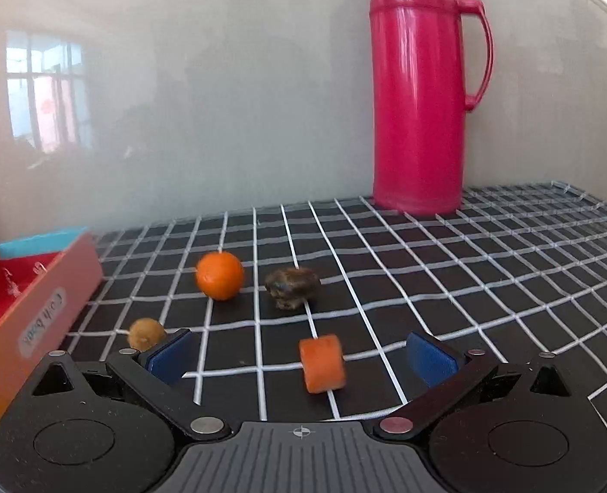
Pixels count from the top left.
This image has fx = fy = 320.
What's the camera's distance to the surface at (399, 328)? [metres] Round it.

0.22 metres.

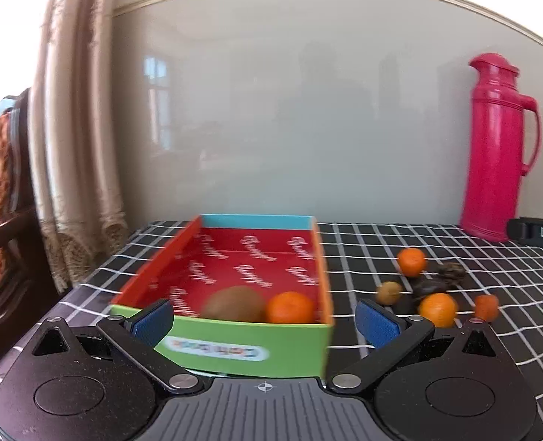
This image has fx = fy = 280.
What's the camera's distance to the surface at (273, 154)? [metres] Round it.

0.56 metres.

